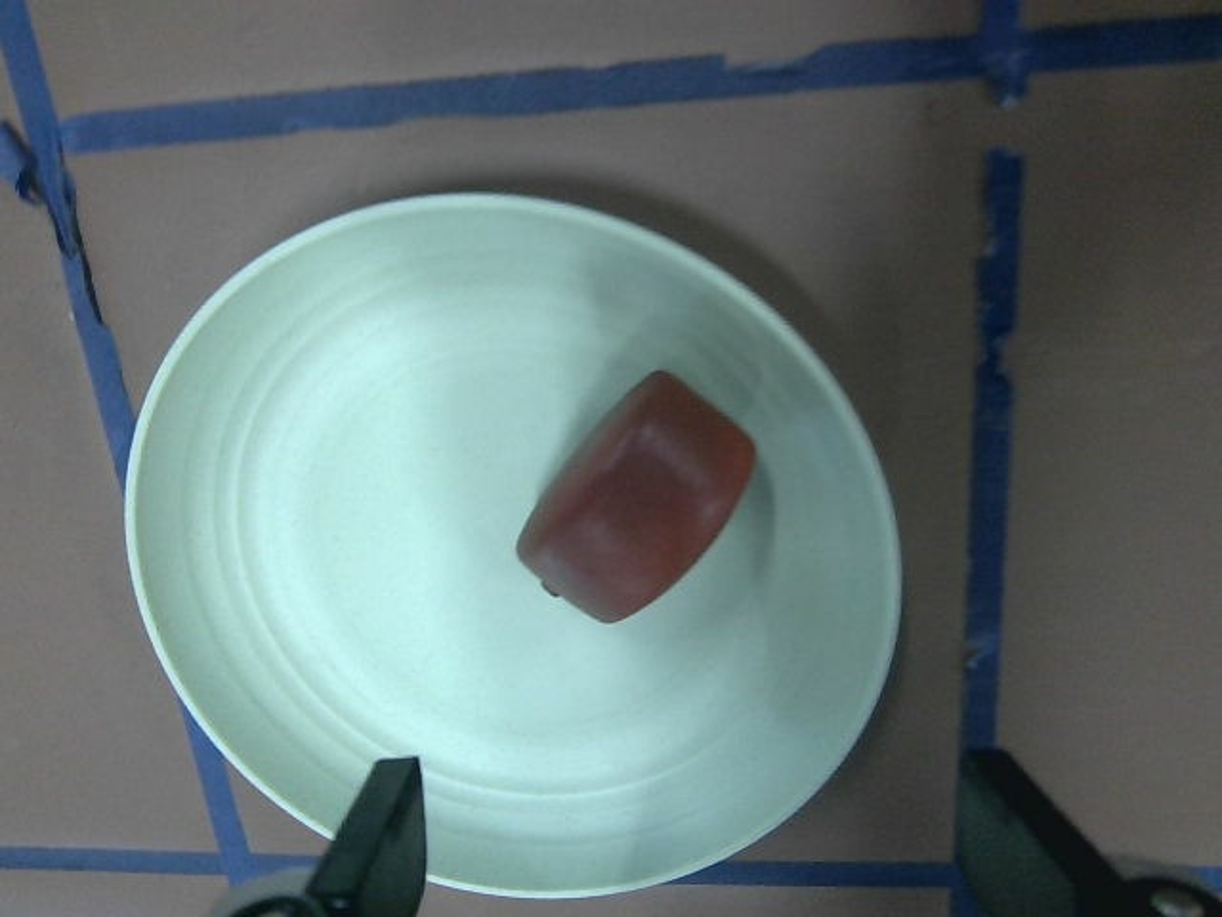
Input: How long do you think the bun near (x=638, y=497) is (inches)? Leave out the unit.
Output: 2.3
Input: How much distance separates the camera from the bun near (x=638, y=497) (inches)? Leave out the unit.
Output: 7.3
